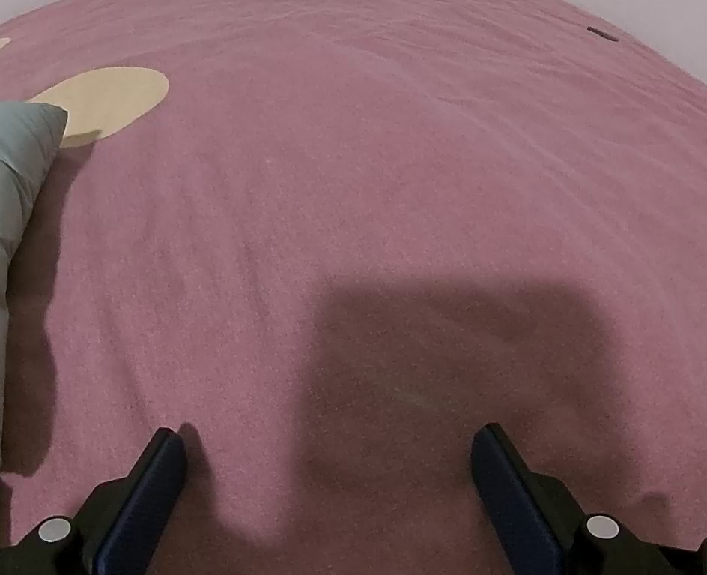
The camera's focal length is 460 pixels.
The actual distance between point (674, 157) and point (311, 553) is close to 320 millimetres.
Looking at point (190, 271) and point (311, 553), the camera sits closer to point (311, 553).
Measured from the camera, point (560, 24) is 437 millimetres away.
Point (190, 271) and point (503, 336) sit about 112 millimetres from each other.
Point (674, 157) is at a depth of 254 millimetres.
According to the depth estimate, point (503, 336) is 148 millimetres from the camera.
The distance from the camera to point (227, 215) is 180 millimetres.
